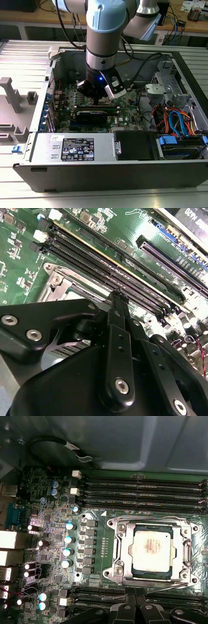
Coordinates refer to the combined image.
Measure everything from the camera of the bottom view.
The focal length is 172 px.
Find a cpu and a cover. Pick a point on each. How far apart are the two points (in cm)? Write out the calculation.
Cpu: pixel (151, 548), depth ≈ 18.2 cm
Cover: pixel (185, 545), depth ≈ 18.3 cm
Difference in the image plane ≈ 3.7 cm
Depth difference = 18.3 − 18.2 = 0.1 cm
Straight-line distance = √(difference in the image plane² + depth difference²) = √(3.7² + 0.1²) = 3.7 cm
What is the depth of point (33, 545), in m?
0.195
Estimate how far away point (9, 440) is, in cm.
14.6
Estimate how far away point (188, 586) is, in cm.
18.2
